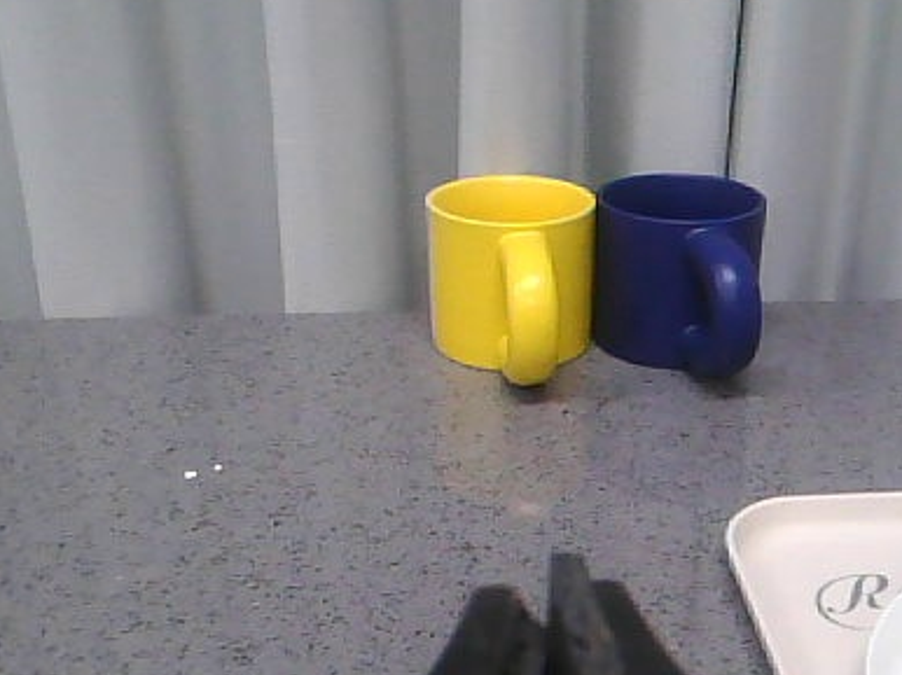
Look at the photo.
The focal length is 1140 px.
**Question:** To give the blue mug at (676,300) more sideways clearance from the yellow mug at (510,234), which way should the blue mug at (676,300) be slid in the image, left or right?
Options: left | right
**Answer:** right

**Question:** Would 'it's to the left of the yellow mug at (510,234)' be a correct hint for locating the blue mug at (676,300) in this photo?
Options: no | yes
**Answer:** no

